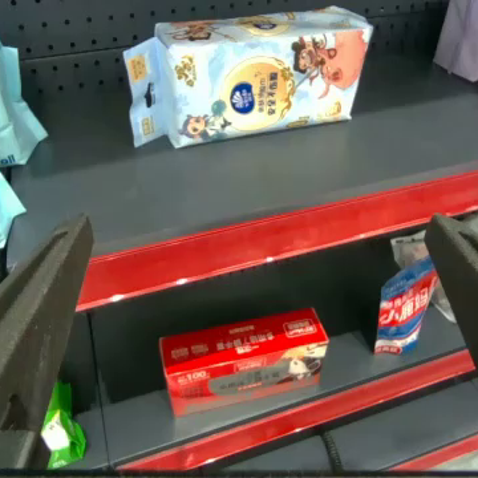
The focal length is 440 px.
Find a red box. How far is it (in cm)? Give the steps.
Position in the image: (246, 360)
Edge pixels: (166, 377), (325, 345)
Apparent span = sqrt((325 - 166)^2 + (377 - 345)^2) = 162 px
Real span ≈ 23.2 cm
Distance from the camera = focal length * real span / apparent span = 440 * 23.2 / 162 = 63.0 cm
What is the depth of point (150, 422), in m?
0.68
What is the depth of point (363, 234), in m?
0.42
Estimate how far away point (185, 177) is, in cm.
42.3
